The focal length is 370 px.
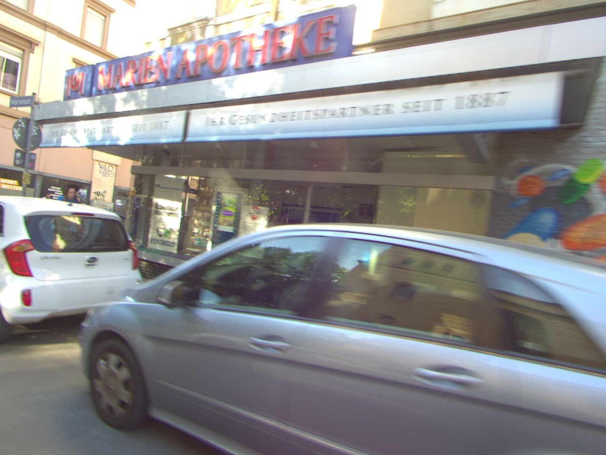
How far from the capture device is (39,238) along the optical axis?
4004 mm

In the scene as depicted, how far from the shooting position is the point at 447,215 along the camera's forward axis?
18.3 feet

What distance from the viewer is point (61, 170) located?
20110 mm

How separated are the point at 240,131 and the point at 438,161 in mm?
3020

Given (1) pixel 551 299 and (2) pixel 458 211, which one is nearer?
(1) pixel 551 299

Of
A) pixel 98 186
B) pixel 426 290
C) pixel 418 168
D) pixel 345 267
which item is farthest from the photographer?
pixel 98 186

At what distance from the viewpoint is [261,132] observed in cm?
472

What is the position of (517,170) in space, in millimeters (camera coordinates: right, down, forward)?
(2632, -673, 4516)

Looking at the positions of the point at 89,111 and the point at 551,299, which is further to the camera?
the point at 89,111

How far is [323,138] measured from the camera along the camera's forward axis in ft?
13.8

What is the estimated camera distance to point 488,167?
206 inches

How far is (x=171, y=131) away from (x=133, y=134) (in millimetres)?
963

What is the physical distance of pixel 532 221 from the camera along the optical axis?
4.41 metres

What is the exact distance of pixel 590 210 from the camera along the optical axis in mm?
4088

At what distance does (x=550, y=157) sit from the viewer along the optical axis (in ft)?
14.3

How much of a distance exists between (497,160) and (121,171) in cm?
2233

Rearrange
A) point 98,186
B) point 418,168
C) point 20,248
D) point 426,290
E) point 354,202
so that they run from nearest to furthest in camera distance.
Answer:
point 426,290
point 20,248
point 418,168
point 354,202
point 98,186

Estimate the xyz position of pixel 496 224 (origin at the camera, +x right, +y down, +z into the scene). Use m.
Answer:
(2.42, -0.03, 4.60)

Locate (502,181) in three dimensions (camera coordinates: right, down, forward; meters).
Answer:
(2.48, -0.55, 4.60)

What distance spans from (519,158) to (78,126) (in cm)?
740

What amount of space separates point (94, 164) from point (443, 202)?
21270 millimetres

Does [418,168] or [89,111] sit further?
[89,111]

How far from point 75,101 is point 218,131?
394cm
